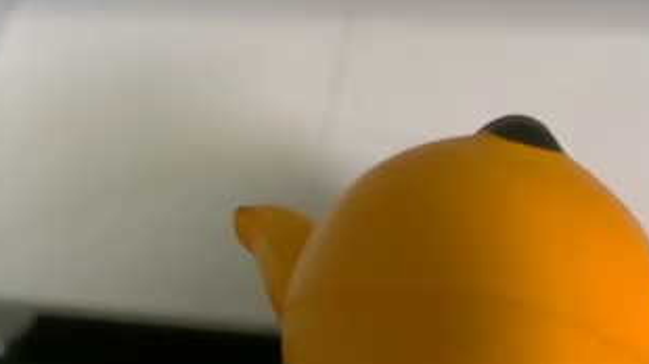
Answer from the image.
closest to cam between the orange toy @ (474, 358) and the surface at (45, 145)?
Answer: the orange toy @ (474, 358)
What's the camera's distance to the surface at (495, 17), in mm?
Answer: approx. 279 mm
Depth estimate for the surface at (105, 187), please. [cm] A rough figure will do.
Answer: approx. 28 cm
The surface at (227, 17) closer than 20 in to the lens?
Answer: yep
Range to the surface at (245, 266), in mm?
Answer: approx. 247 mm
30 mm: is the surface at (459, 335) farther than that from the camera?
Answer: yep
